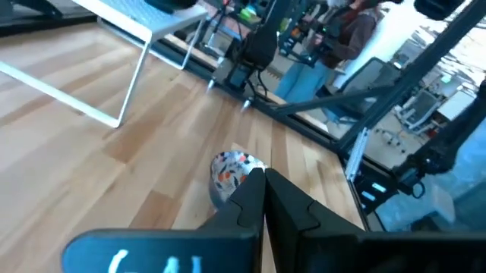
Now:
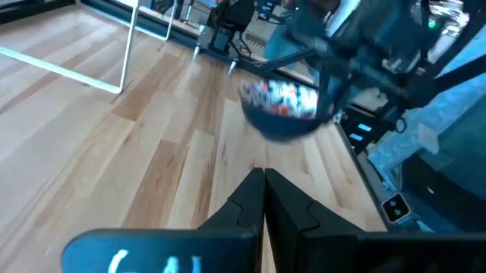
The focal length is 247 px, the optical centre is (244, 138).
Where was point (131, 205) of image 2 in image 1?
out of view
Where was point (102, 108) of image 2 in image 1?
[92, 144]
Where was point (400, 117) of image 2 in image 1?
[419, 182]
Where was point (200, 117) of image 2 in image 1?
[201, 163]
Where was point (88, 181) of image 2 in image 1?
[46, 245]
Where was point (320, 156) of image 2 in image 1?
hidden
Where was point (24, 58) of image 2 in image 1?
[21, 76]
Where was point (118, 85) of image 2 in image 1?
[116, 117]
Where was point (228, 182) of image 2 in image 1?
hidden
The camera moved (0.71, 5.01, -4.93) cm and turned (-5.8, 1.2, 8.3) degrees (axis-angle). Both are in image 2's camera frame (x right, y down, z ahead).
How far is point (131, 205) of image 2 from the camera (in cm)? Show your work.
Match in image 1: out of view, so can't triangulate
Depth by eye ≈ 27.0 cm
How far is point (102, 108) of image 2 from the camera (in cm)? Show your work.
Match in image 1: (92, 144)
Lens distortion: small
With the camera's turn undone = (92, 144) rotated by (5.8, -1.2, -8.3) degrees = (86, 142)
Parallax in y = 142 − 108 = 34 px
Pixels from centre = 142 − 138 = 4 px
Depth = (focal length × move down − pixels from centre × move ahead) / parallax = (247 × 5.01 − 4 × (-4.93)) / 34 = (1237.47 − (-19.72)) / 34 = 1257.19 / 34 = 37.0 cm
